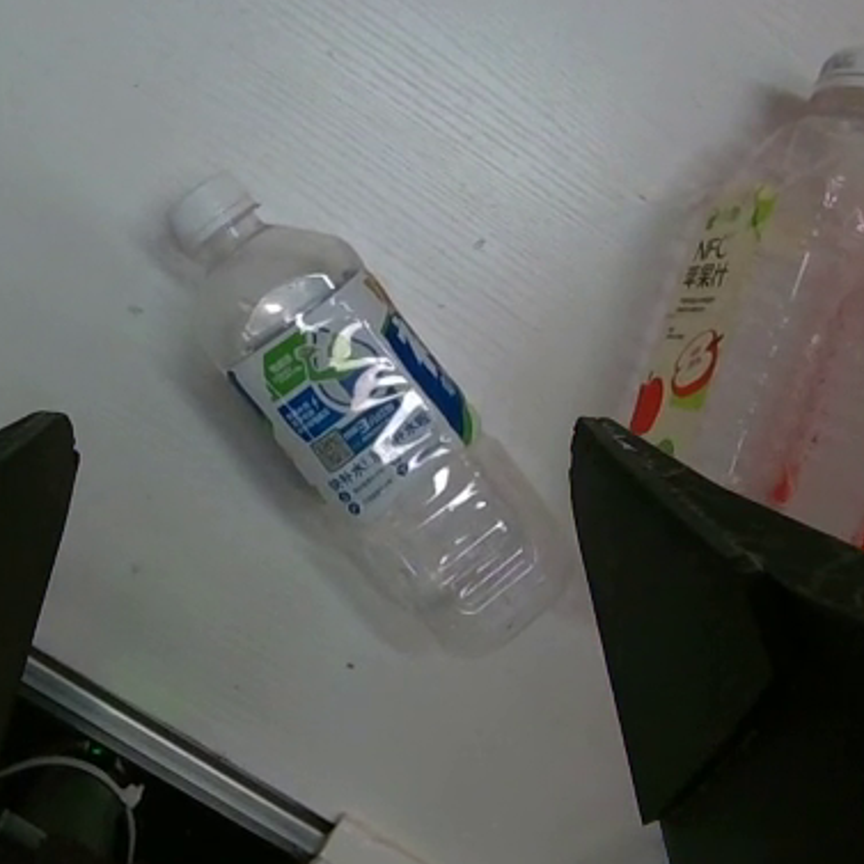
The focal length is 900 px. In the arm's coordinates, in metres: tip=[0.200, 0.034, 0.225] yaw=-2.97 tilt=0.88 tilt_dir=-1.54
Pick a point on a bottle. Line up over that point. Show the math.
Bottle: at (299, 324)
Going straight down, the gripper lands at: (257, 377)
Error right in the picture ≈ 0.014 m
Error up in the picture ≈ 0.018 m
Picture right, in the arm's axes = (cos(yaw), sin(yaw)) = (cos(-2.97), sin(-2.97)) = (-0.985, -0.171)
Picture up, in the arm's axes = (-sin(yaw), cos(yaw)) = (0.171, -0.985)
Move = error right × picture right + error up × picture up = 0.014 × (-0.985, -0.171) + 0.018 × (0.171, -0.985) = (-0.011, -0.020) m
Target = tip + move = (0.200, 0.034) + (-0.011, -0.020) = (0.189, 0.014) m
Length of the move = √((-0.011)² + (-0.020)²) = 0.023 m
Lined up before the move (within 0.02 m)? 0.023 ≥ 0.02, so no
